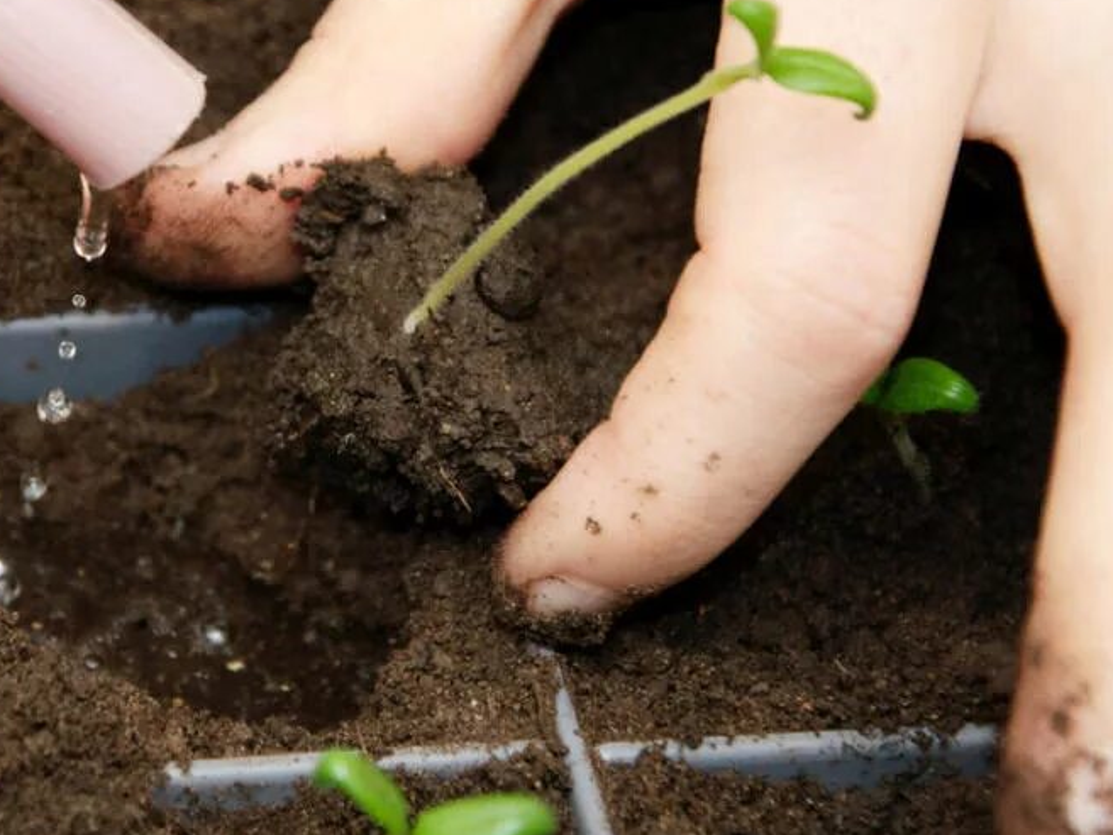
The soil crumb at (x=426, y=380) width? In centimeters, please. 2.4 cm.
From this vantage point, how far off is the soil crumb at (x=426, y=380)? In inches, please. 9.1 in.
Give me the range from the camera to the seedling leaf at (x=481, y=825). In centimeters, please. 19.7 cm.
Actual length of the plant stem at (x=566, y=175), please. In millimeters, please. 35 mm.
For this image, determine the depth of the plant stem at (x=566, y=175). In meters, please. 0.221 m.
